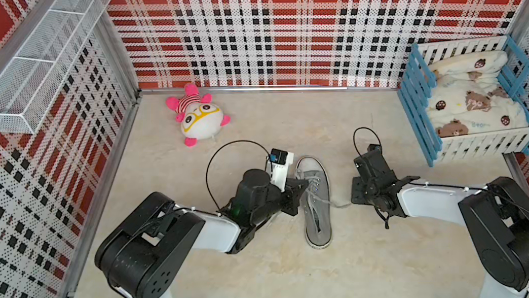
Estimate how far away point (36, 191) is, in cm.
81.7
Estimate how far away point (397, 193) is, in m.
0.70
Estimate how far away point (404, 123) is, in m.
1.15
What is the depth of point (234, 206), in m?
0.75
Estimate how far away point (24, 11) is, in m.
0.78
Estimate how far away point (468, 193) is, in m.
0.56
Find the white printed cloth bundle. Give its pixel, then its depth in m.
(464, 96), 1.064 m
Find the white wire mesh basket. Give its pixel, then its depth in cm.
(17, 103), 69.4 cm
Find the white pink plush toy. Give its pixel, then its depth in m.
(200, 117), 1.065 m
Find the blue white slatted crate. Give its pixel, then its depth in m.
(463, 99), 1.058 m
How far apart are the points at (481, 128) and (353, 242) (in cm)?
47.8
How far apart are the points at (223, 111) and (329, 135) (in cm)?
32.9
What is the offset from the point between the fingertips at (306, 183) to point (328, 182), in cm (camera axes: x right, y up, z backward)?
6.0, -0.9, -6.6
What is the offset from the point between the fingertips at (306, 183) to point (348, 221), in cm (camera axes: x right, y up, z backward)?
11.0, -10.3, -2.7
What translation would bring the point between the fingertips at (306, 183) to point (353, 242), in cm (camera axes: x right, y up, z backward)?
11.5, -14.4, 1.2
